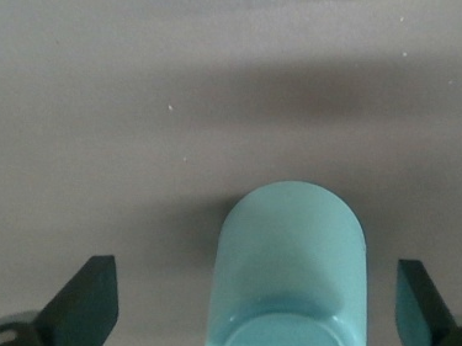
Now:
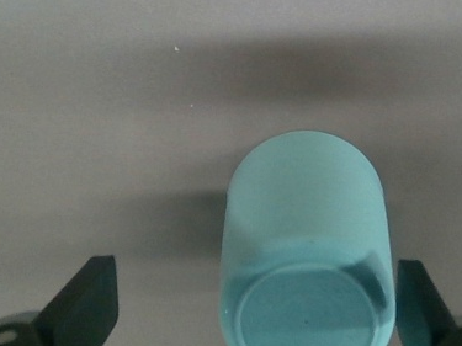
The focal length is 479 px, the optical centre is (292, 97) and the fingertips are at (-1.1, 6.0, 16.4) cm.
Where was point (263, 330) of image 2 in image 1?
out of view
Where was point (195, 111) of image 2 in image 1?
[193, 141]
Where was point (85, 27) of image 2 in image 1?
[87, 85]
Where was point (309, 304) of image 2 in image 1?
out of view
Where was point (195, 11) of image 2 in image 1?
[187, 71]
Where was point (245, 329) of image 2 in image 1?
out of view
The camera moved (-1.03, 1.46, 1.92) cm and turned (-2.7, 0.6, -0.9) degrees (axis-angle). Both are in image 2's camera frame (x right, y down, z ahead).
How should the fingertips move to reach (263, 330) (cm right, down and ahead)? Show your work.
Match in image 1: out of view, so can't triangulate
Depth by eye ~ 14.5 cm
Right of the camera = (x - centre x) * depth / focal length = (263 - 292) * 14.5 / 479 = -0.9 cm
Down from the camera = (y - centre y) * depth / focal length = (330 - 97) * 14.5 / 479 = 7.1 cm
From the fingertips = (right, down, depth) - fingertips = (-0.9, 7.1, 14.5) - (-1.1, 6.0, 16.4) = (0.2, 1.1, -1.9) cm
Between the fingers? yes
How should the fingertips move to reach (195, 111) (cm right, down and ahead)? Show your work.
Match in image 1: (193, 141)
Lens distortion: small
With the camera's turn undone = (193, 141) rotated by (2.7, -0.6, 0.9) degrees = (188, 117)
Disparity in x = 188 - 195 = -7 px, too small to triangulate
Depth by eye ~ 21.9 cm
Right of the camera = (x - centre x) * depth / focal length = (195 - 292) * 21.9 / 479 = -4.4 cm
Down from the camera = (y - centre y) * depth / focal length = (111 - 97) * 21.9 / 479 = 0.6 cm
From the fingertips = (right, down, depth) - fingertips = (-4.4, 0.6, 21.9) - (-1.1, 6.0, 16.4) = (-3.3, -5.4, 5.5) cm
Between the fingers? no
